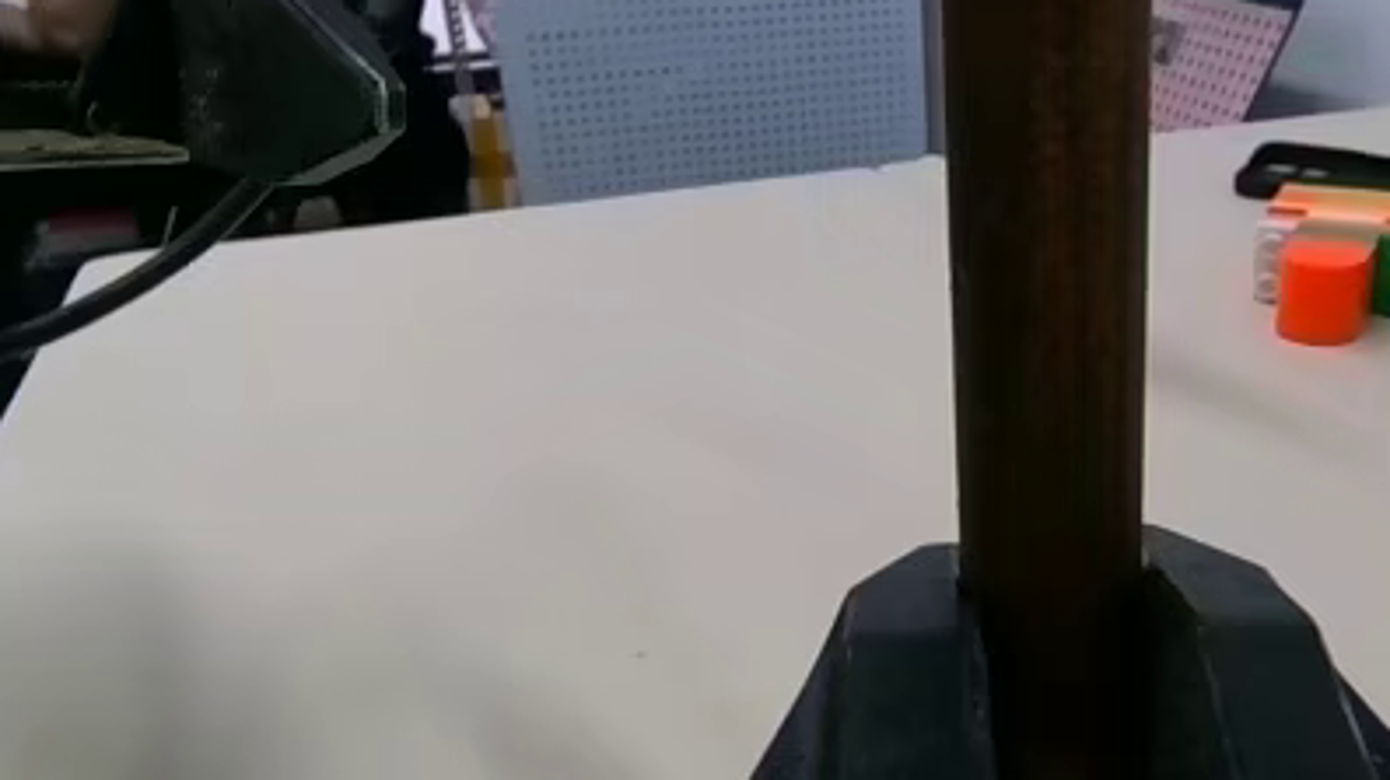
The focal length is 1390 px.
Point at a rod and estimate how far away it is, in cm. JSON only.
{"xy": [1048, 145], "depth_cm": 7.7}
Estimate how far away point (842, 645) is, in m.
0.083
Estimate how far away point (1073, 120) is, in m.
0.076
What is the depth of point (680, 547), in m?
0.381
